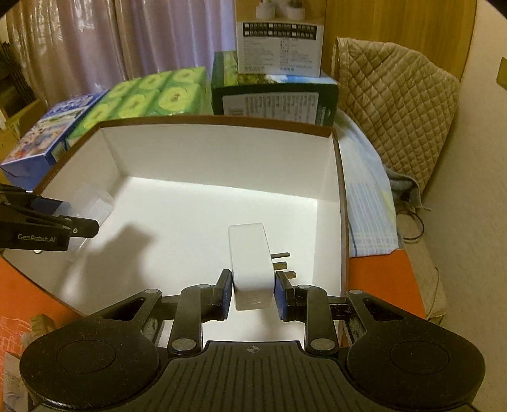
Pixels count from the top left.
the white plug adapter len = 55 mm
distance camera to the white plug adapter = 130 mm
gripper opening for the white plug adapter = 23 mm
